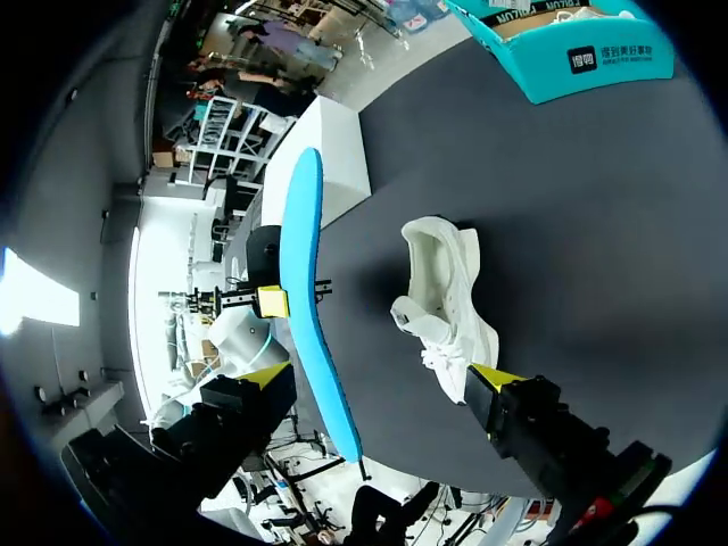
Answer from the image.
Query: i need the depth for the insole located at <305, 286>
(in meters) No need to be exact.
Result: about 0.15 m
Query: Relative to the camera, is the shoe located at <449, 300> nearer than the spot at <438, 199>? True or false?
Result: true
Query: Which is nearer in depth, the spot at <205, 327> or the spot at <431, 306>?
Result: the spot at <431, 306>
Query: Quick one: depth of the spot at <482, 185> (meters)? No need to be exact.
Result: about 0.35 m
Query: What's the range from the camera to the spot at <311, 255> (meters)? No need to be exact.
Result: about 0.14 m
